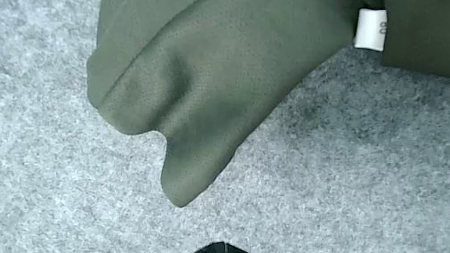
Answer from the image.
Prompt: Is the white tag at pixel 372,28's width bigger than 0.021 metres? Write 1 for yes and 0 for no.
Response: 0

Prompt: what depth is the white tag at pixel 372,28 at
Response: The depth is 0.136 metres.

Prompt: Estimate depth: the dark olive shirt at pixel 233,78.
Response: About 0.131 metres from the camera.

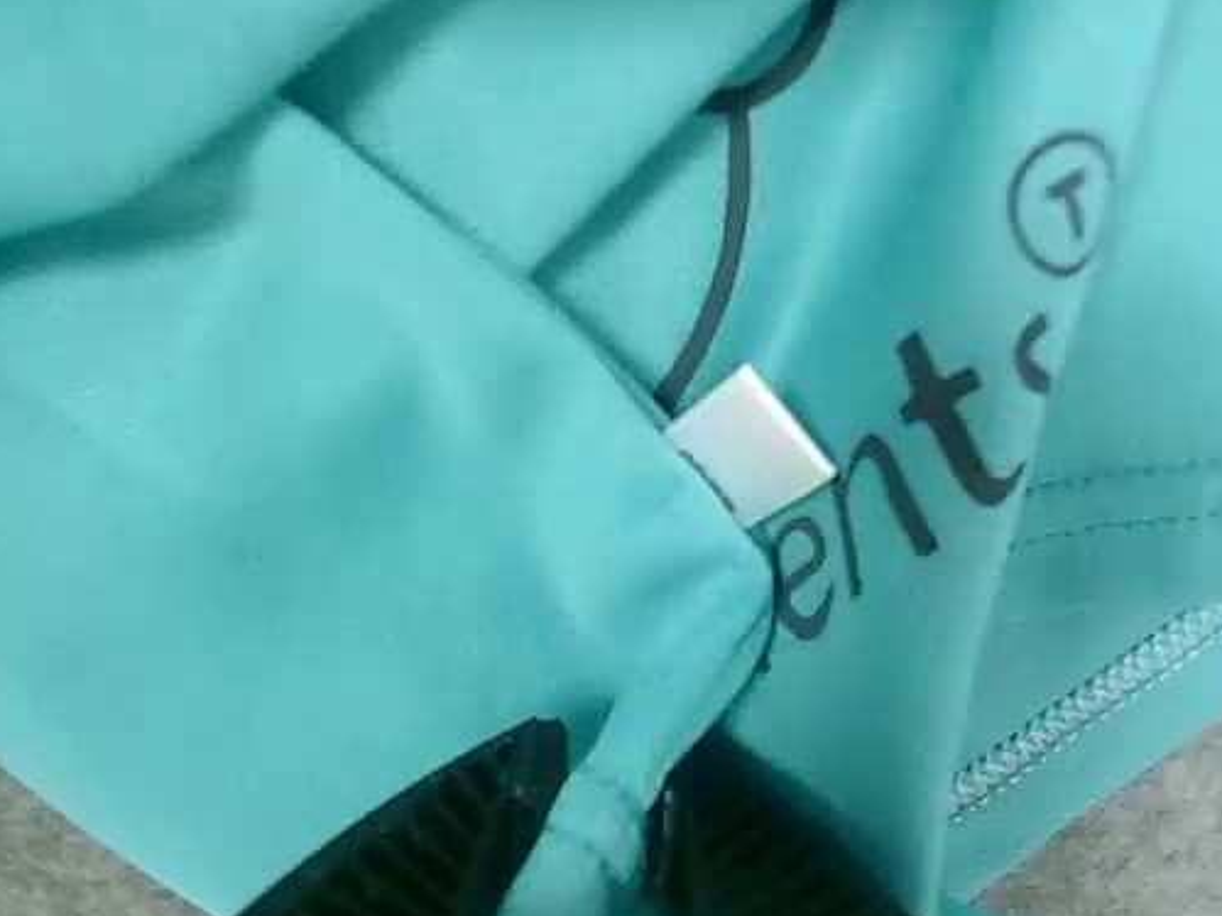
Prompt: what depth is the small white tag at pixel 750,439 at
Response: The depth is 0.121 metres.

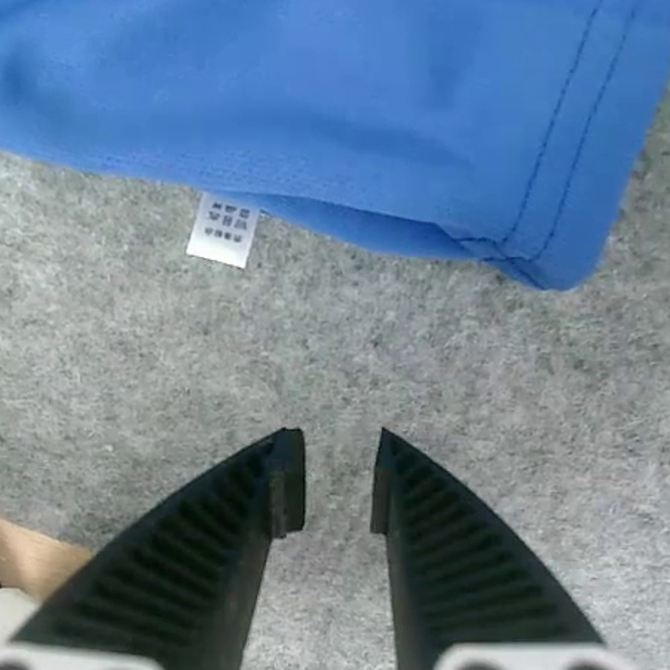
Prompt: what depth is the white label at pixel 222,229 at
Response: The depth is 0.149 metres.

